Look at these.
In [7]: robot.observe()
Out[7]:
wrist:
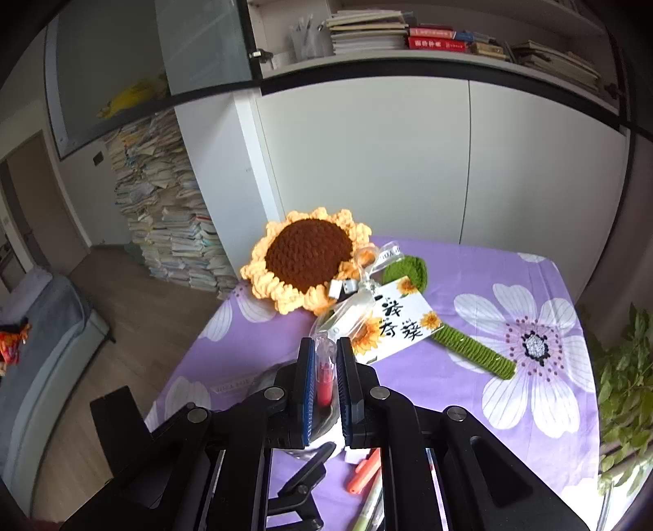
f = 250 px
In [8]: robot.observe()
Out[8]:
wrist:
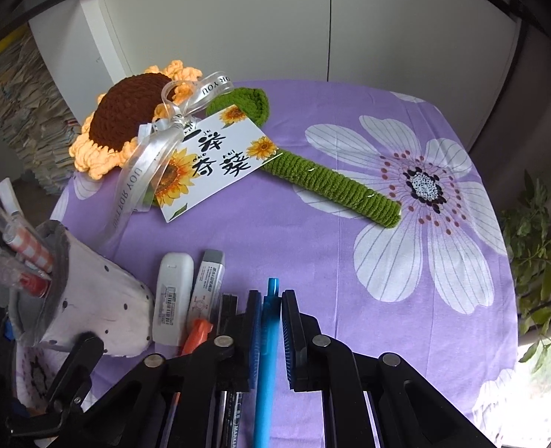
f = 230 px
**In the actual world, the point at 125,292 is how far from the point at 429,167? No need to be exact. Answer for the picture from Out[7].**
192 cm

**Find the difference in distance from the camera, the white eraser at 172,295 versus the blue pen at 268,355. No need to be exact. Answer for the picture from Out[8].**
3 cm

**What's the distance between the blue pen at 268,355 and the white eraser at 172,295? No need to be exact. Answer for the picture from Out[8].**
8 cm

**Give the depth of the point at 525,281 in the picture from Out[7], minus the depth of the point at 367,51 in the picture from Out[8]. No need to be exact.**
-7 cm

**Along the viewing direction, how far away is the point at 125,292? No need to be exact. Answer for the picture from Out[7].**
139 cm

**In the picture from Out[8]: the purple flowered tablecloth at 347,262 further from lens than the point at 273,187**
Nope

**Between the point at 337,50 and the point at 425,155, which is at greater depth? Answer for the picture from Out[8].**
The point at 337,50

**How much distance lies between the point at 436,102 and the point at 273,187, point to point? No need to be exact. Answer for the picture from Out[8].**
60 cm

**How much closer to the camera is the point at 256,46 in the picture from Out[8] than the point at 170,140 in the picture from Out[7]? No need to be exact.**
25 cm

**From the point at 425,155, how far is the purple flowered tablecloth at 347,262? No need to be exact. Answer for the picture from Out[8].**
17 cm

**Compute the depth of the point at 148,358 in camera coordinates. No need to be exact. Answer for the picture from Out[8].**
6 cm

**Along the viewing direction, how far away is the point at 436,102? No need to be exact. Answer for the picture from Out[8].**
45 cm

